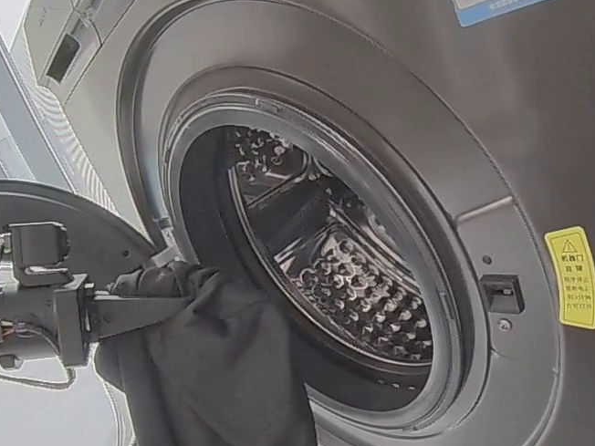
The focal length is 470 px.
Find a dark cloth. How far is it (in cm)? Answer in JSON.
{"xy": [208, 379], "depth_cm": 32.7}
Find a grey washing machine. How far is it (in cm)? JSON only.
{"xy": [366, 20], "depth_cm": 20.1}
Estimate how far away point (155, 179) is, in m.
0.462
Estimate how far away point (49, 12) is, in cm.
39.1
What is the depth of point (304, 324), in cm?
54.4
